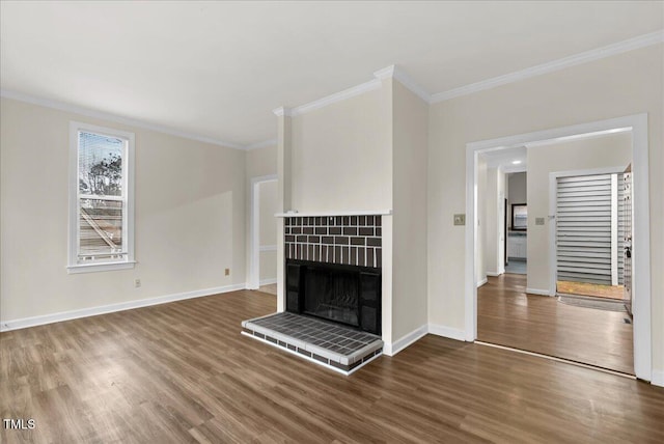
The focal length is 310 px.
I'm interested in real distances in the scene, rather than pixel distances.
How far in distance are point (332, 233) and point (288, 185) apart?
100 centimetres

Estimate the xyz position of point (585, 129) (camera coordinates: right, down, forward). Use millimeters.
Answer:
(2185, -800, 2711)

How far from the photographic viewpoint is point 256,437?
5.97 feet

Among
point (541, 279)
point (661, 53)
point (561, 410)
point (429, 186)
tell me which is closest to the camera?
point (561, 410)

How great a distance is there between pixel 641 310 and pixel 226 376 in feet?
10.9

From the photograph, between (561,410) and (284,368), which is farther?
(284,368)

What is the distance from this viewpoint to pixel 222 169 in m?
5.71

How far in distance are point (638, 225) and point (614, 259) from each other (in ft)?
14.1

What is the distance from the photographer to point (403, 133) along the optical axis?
3170 millimetres

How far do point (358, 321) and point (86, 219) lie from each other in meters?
3.83

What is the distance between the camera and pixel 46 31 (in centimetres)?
244

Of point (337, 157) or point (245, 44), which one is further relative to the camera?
point (337, 157)

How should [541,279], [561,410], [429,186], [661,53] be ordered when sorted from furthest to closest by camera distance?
[541,279] > [429,186] > [661,53] > [561,410]

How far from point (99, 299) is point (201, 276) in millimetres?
1453

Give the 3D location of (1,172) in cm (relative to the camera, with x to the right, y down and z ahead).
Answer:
(-372, -55, 354)

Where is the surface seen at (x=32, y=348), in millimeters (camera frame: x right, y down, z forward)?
(-2938, 1237, 3090)

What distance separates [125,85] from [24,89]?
3.97 ft

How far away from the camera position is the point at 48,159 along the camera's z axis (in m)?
3.84

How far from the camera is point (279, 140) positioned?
4.11 m

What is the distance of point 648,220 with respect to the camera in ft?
7.97

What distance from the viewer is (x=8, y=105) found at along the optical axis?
3590 millimetres

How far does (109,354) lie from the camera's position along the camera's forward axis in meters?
2.96

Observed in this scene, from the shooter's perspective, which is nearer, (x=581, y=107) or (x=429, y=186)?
(x=581, y=107)
